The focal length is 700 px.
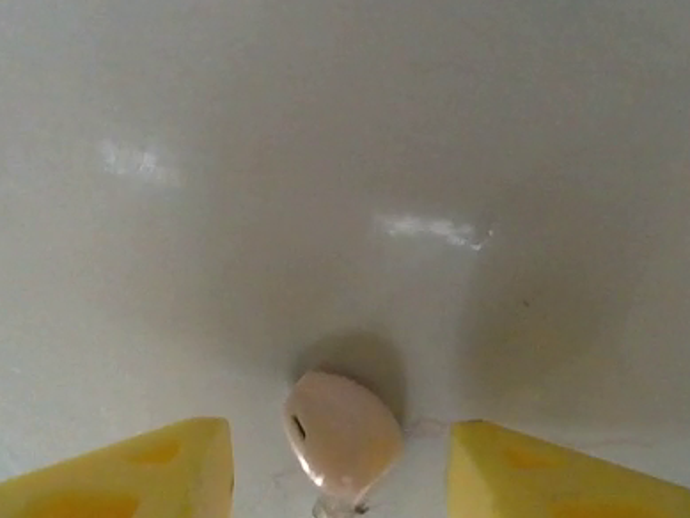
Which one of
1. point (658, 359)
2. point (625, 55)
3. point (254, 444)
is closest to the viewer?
point (625, 55)

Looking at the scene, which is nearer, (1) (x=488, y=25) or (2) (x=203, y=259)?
(1) (x=488, y=25)

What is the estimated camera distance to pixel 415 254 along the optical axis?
8.6cm

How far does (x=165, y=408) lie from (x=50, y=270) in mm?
29

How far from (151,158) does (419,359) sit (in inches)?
1.73

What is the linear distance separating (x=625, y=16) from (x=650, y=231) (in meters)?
0.025

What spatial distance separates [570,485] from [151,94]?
0.062 metres

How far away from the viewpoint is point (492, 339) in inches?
3.62

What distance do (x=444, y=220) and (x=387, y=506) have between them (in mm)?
56

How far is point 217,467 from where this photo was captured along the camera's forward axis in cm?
8.6

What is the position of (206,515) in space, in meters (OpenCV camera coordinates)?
(-0.016, 0.029, 0.080)

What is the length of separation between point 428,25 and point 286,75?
16 millimetres

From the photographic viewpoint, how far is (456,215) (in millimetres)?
81

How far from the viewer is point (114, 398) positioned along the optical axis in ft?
0.364

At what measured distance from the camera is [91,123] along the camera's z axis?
81 millimetres

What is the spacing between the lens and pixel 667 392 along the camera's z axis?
93mm

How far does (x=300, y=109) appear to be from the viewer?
76mm

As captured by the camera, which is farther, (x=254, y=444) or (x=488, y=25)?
(x=254, y=444)

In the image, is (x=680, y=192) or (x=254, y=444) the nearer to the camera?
(x=680, y=192)

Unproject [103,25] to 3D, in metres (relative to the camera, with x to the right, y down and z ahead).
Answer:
(-0.026, -0.025, 0.074)

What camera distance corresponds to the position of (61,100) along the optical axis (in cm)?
8.0

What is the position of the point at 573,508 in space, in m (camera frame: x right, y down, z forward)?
(0.023, 0.025, 0.072)

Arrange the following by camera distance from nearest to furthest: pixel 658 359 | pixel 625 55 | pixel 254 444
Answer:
1. pixel 625 55
2. pixel 658 359
3. pixel 254 444
